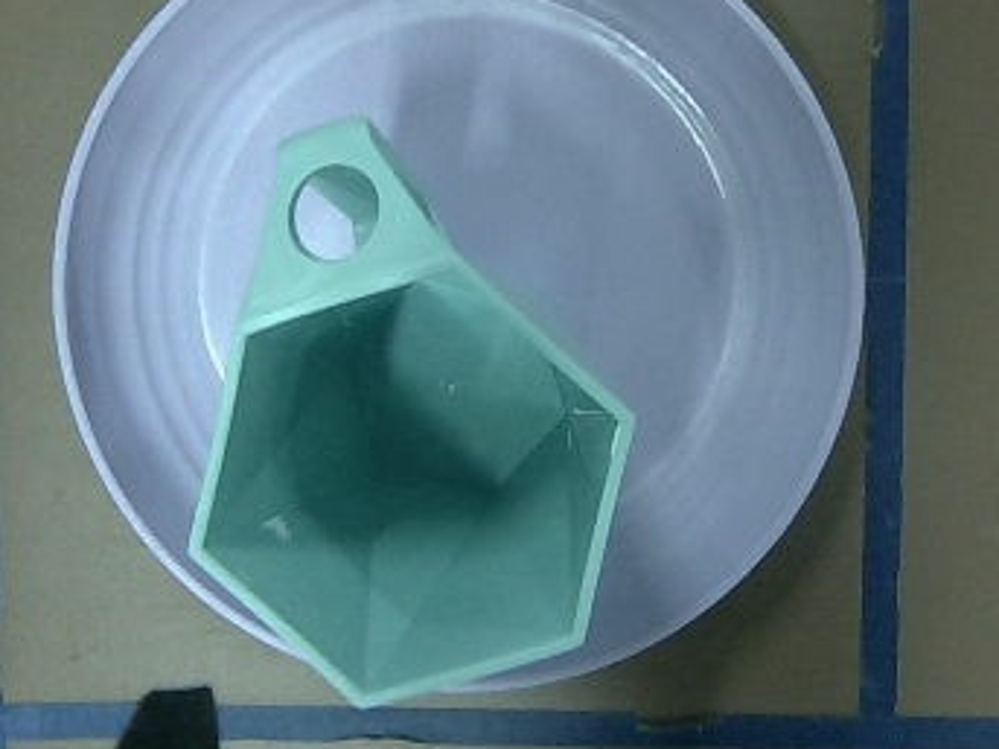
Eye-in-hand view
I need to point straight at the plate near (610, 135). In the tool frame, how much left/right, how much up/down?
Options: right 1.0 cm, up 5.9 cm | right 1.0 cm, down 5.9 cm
right 1.0 cm, up 5.9 cm
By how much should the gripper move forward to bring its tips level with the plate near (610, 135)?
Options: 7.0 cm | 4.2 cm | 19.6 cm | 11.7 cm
19.6 cm
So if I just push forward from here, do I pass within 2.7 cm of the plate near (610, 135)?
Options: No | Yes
No
